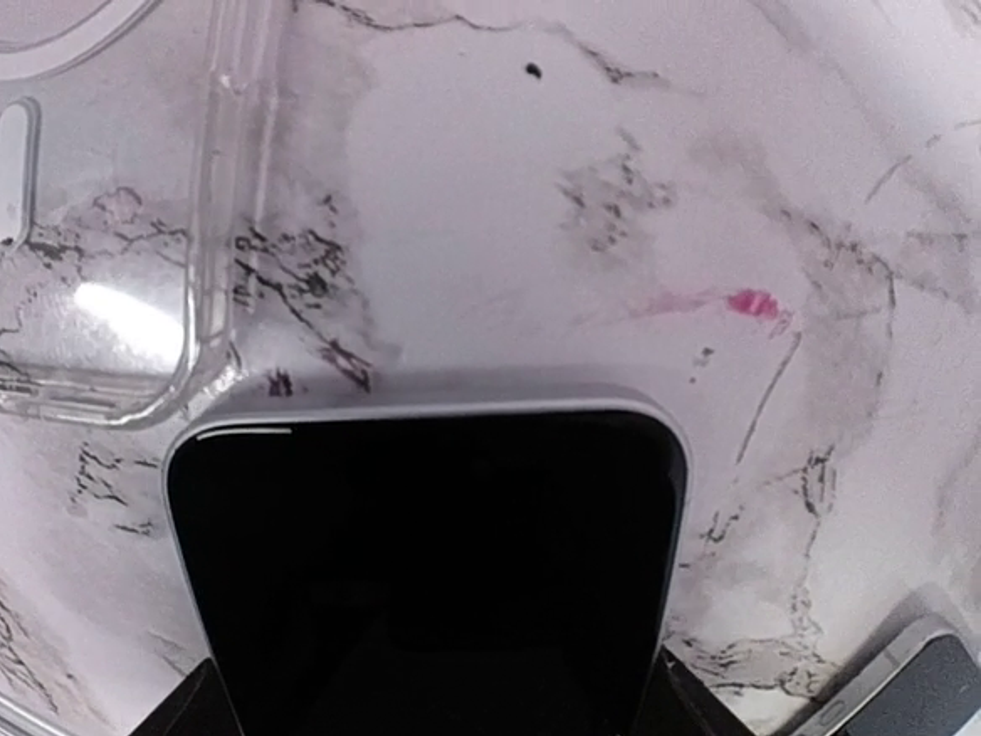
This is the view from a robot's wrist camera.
[request] You're looking through the wrist camera. How would you move to aim straight at the phone seen at (430,580)?
[reply] The end effector points straight at the phone seen at (430,580) after shifting 0.1 cm left and 3.1 cm up.
